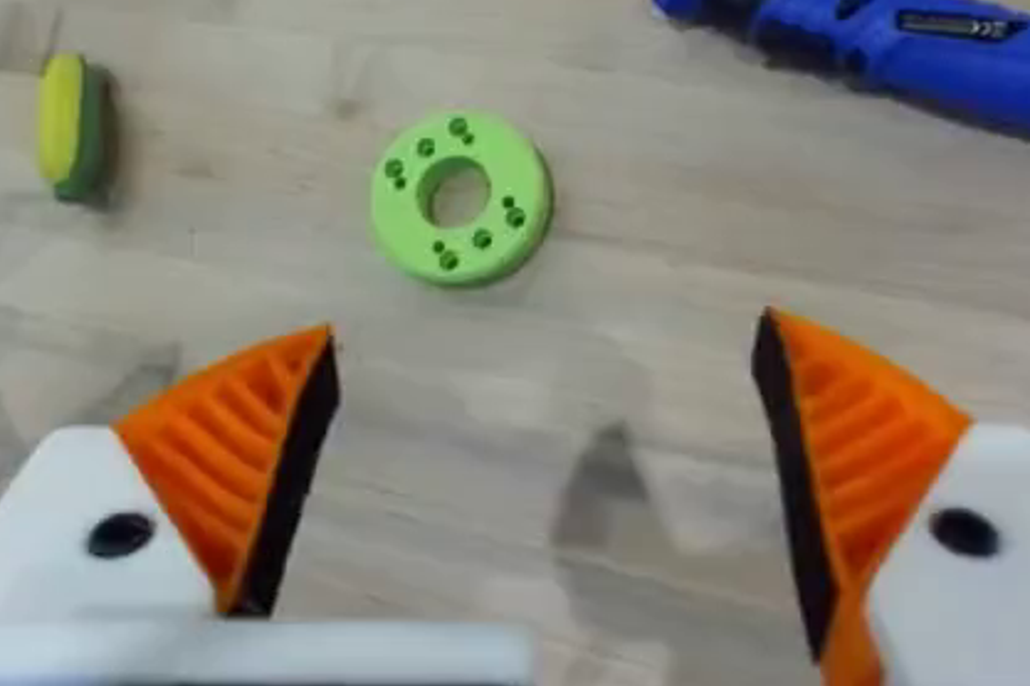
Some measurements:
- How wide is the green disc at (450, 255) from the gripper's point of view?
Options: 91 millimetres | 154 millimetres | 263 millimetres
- 91 millimetres
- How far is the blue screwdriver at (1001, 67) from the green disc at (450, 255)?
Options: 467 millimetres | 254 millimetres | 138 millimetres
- 254 millimetres
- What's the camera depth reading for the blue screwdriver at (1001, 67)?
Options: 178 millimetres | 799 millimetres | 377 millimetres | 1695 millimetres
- 377 millimetres
